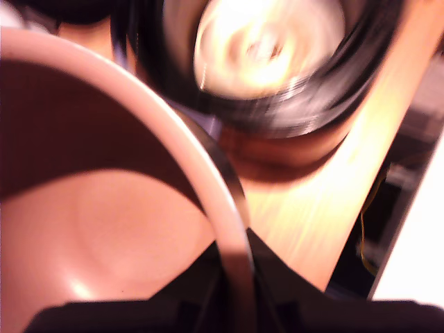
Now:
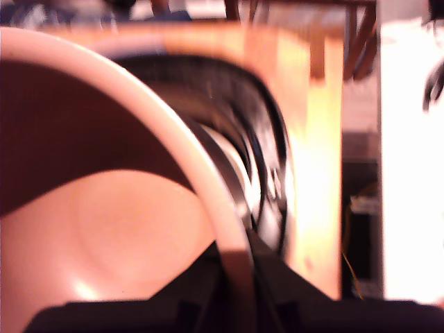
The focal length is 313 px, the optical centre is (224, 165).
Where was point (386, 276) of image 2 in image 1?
[421, 183]
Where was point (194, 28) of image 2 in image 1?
out of view
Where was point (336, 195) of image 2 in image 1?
[401, 105]
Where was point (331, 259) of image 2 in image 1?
[373, 159]
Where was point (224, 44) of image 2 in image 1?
out of view
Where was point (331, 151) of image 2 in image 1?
[412, 64]
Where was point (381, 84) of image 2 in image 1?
out of view
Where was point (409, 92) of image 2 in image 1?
out of view
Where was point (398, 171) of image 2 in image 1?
out of view
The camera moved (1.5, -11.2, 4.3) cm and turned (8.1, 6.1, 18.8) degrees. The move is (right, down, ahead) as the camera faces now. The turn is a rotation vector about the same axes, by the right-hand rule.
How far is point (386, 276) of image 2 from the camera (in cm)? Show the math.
Same point in image 1: (421, 183)
Lens distortion: small
Corrected for the turn = (421, 183) rotated by (-8.1, -6.1, -18.8) degrees = (381, 169)
Shift in y = 169 − 276 = -107 px
Pixels from centre = 169 − 165 = 4 px
Depth = (focal length × move down − pixels from centre × move ahead) / shift = (313 × (-11.2) − 4 × 4.3) / (-107) = (-3505.6 − 17.2) / (-107) = -3522.8 / (-107) = 32.9 cm
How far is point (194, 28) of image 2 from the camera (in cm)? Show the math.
Same point in image 1: out of view, so can't triangulate
Depth by eye ≈ 43.6 cm
